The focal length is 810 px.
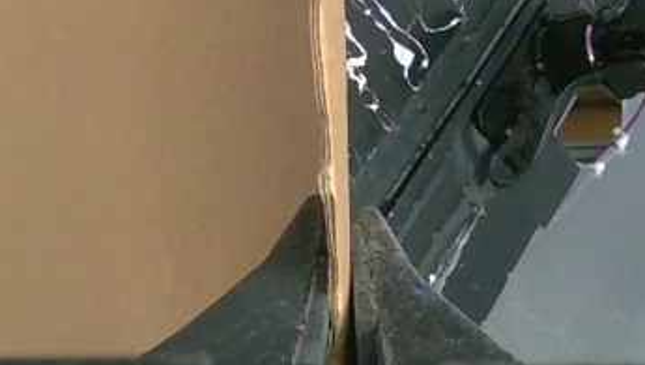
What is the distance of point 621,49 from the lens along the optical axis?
546 mm

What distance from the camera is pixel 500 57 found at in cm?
62.3

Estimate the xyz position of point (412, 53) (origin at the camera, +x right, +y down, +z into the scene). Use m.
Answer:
(0.066, -0.094, 0.578)

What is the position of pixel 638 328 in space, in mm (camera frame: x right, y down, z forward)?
(279, 128, 709)

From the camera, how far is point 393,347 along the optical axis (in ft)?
0.268

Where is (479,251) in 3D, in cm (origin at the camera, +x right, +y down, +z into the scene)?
(11.9, 5.1, 60.9)

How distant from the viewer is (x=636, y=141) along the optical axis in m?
0.709

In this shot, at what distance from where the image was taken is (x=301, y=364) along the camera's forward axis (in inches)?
3.10

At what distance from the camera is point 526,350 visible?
635 mm

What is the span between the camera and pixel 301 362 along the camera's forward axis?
0.258 ft

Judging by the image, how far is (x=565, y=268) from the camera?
66.0 centimetres

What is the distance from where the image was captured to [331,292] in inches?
3.98
